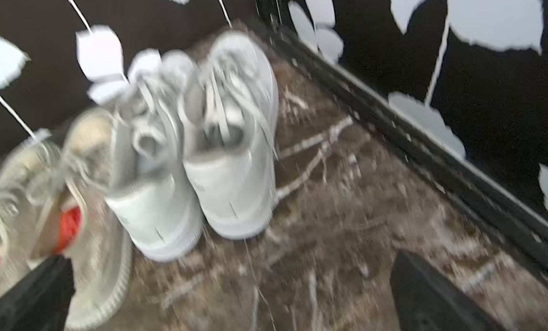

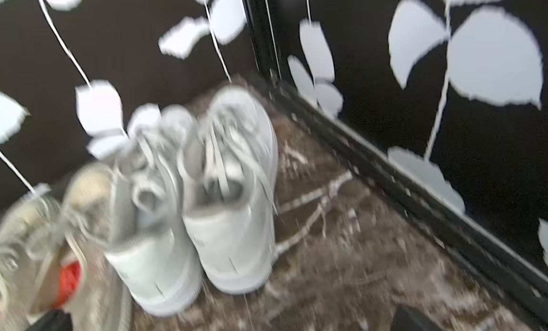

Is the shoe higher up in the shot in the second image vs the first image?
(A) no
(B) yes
(A)
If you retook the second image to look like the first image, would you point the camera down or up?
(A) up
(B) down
(B)
